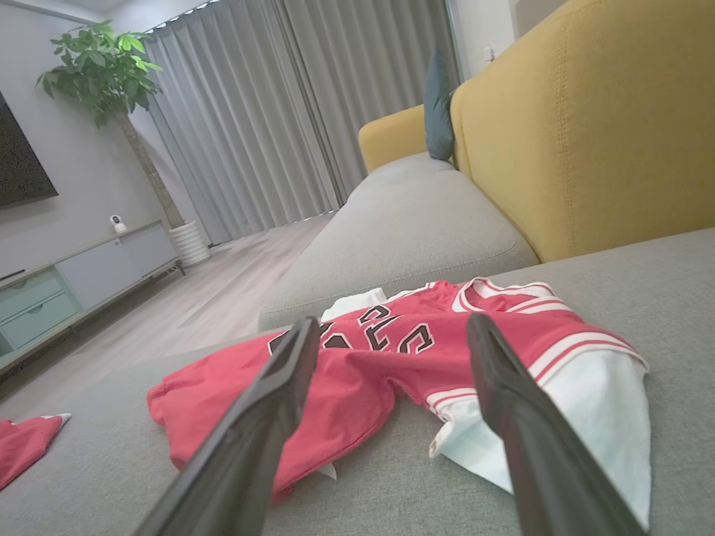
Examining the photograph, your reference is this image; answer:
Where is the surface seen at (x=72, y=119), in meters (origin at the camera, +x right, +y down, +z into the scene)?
(-2.231, -1.162, 3.082)

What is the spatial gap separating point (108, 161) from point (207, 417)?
3766 mm

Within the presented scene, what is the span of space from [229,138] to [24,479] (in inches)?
156.62

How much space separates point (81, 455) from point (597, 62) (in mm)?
751

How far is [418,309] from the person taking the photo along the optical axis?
0.365m

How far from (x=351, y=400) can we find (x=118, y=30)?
472.4 centimetres

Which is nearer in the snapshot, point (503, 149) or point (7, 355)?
point (503, 149)

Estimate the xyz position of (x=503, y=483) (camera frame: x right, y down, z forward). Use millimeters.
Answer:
(78, 116, 182)

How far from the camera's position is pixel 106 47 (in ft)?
9.967

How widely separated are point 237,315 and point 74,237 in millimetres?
1827

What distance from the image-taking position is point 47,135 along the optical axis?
2.840 meters

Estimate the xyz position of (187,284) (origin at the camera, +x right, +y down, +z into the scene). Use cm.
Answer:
(-129.7, 12.8, 291.0)

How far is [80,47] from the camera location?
2.985 meters

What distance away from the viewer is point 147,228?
9.860 ft

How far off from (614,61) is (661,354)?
1.333 ft

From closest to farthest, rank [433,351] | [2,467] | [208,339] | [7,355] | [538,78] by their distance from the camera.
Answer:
[433,351] → [2,467] → [538,78] → [208,339] → [7,355]

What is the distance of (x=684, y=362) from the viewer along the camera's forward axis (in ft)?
0.718

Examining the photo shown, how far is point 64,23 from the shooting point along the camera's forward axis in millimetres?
3219

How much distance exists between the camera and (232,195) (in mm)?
4131

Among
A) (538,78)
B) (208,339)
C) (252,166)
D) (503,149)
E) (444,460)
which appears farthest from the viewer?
(252,166)

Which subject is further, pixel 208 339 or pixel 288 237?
pixel 288 237

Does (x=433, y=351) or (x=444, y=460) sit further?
(x=433, y=351)

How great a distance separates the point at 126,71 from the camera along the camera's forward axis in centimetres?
309.0
